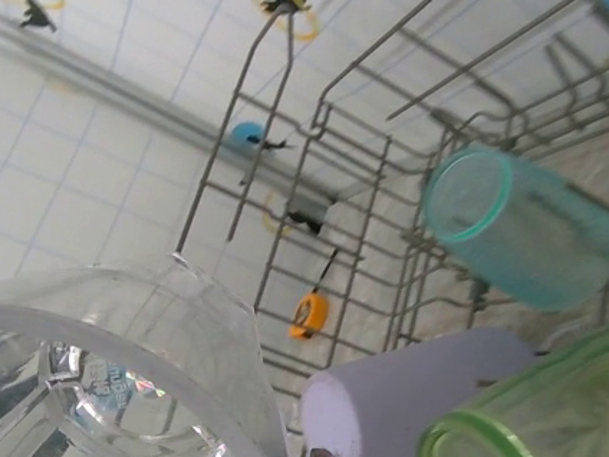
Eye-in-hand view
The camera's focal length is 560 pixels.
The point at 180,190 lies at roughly 845 mm from the camera.
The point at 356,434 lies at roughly 275 mm from the camera.
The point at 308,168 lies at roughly 882 mm from the camera.
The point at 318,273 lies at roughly 812 mm from the camera.
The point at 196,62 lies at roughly 706 mm from the camera.
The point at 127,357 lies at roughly 70 mm from the camera.
